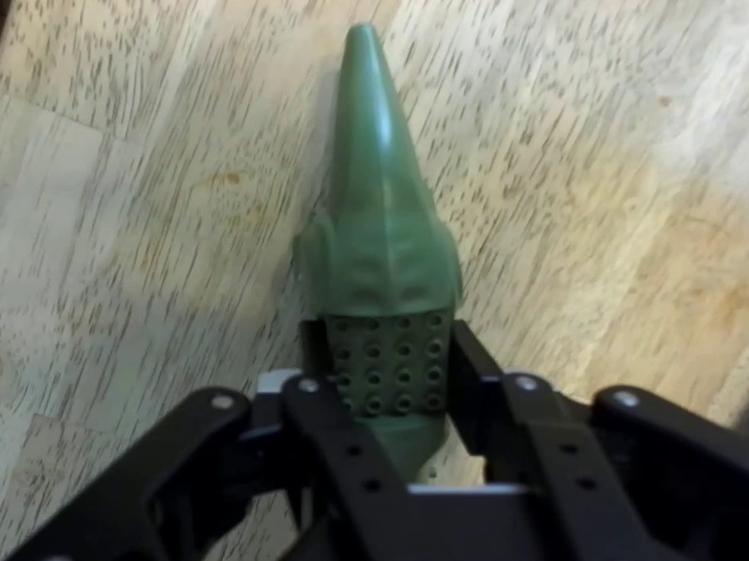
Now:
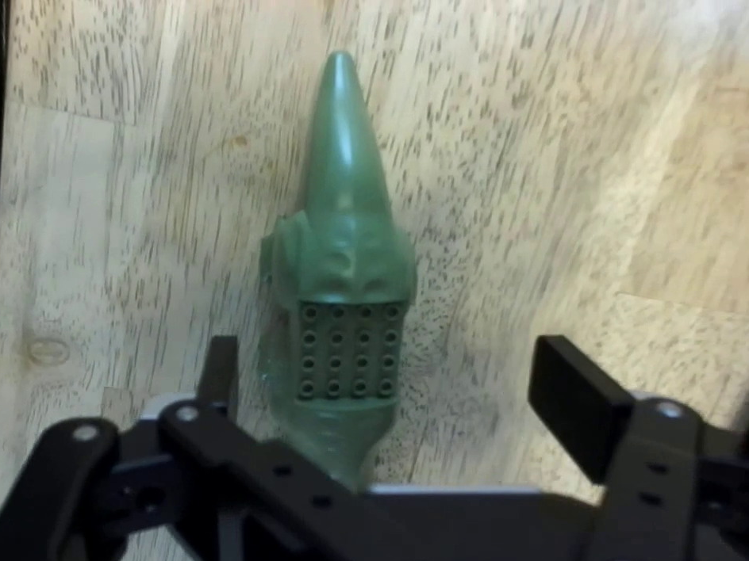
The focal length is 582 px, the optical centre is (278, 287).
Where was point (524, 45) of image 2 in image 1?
[523, 141]
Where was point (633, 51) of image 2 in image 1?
[620, 166]
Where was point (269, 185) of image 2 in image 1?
[253, 229]
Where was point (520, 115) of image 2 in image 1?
[509, 206]
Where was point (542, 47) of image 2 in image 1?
[539, 146]
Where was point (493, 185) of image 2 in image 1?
[473, 269]
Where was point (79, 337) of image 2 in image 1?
[17, 353]
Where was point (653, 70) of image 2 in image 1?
[634, 187]
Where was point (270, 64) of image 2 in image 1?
[278, 108]
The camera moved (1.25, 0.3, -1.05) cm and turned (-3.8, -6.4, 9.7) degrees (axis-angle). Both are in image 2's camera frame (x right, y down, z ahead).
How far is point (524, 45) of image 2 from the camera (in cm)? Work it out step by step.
In image 1: (523, 141)
Lens distortion: small
Without the rotation = (523, 141) rotated by (3.8, 6.4, -9.7) degrees = (575, 42)
Shift in x = 575 - 524 = 51 px
Pixels from centre = 575 - 278 = 297 px
Depth = (focal length * move right - pixels from centre * move ahead) / shift = (582 * 1.25 - 297 * (-1.05)) / 51 = (727.5 - (-311.85)) / 51 = 1039.35 / 51 = 20.4 cm
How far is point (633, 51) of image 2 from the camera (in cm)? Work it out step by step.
In image 1: (620, 166)
Lens distortion: small
Without the rotation = (620, 166) rotated by (3.8, 6.4, -9.7) degrees = (690, 47)
Shift in x = 690 - 633 = 57 px
Pixels from centre = 690 - 278 = 412 px
Depth = (focal length * move right - pixels from centre * move ahead) / shift = (582 * 1.25 - 412 * (-1.05)) / 57 = (727.5 - (-432.6)) / 57 = 1160.1 / 57 = 20.4 cm
